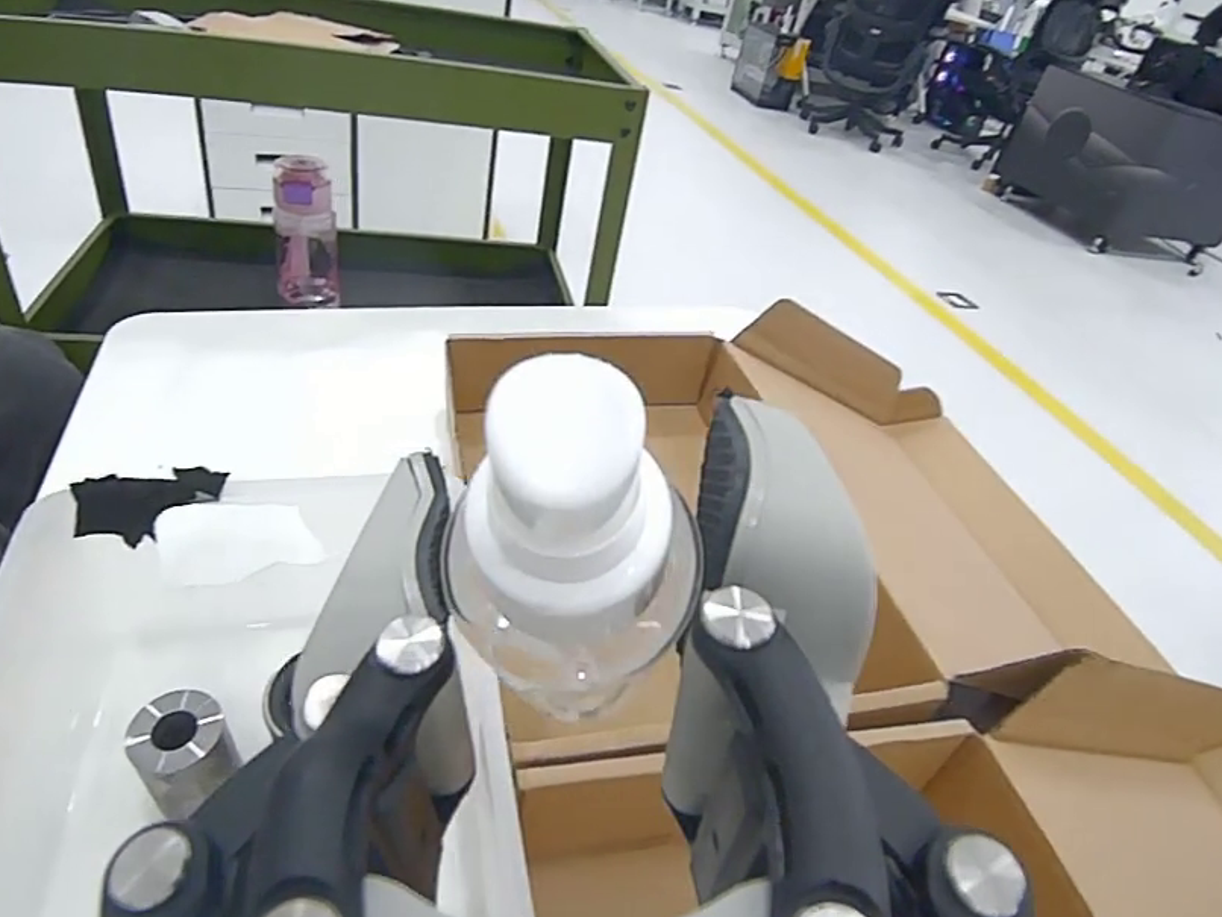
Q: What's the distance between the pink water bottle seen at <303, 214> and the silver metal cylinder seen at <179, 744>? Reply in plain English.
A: Close to 71.6 cm.
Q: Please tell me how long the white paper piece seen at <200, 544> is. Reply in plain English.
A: 7.3 cm, roughly.
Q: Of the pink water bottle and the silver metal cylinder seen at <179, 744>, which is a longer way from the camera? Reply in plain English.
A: The pink water bottle is more distant.
